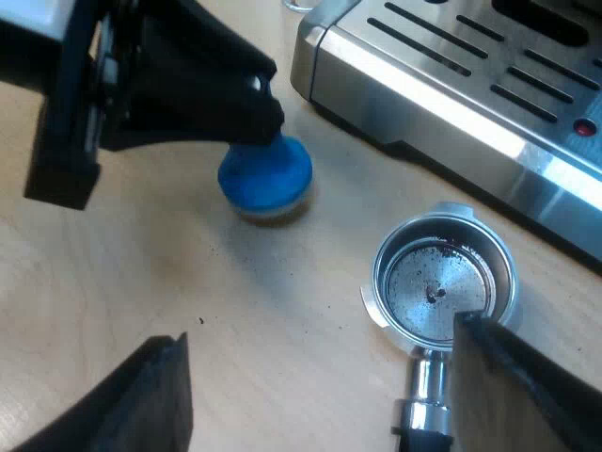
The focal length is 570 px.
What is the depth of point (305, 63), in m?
0.332
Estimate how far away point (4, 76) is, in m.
0.209
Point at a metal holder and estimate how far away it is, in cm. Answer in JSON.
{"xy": [443, 282], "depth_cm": 25.5}
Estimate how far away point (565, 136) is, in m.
0.276
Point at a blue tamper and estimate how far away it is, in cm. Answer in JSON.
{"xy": [265, 179], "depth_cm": 29.7}
